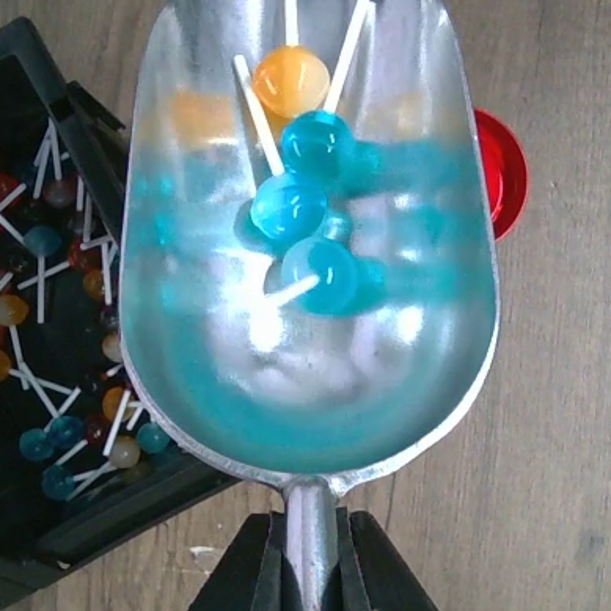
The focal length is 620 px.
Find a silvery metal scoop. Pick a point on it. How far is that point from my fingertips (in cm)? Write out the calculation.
Where the fingertips would meet: pixel (311, 548), depth ≈ 9.5 cm
Silvery metal scoop: pixel (307, 404), depth ≈ 10.0 cm
Forward = object depth - fingertip depth = 10.0 - 9.5 = 0.5 cm
Right of the fingertips ≈ -0.1 cm
Down from the fingertips ≈ -2.2 cm
Distance = √(forward² + right² + down²) = √(0.5² + (-0.1)² + (-2.2)²) = 2.3 cm
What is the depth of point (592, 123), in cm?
27.3
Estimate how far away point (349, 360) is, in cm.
10.3
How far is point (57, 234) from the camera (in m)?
0.28
